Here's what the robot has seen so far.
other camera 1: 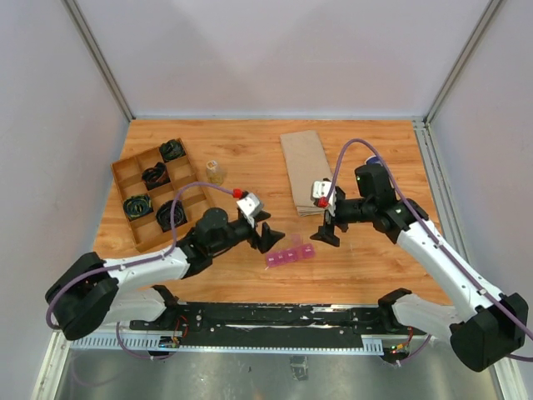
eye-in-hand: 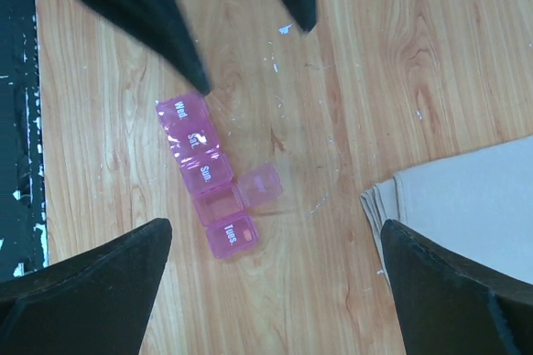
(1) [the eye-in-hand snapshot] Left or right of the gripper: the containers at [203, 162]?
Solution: left
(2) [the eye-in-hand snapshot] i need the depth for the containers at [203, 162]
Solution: 299 millimetres
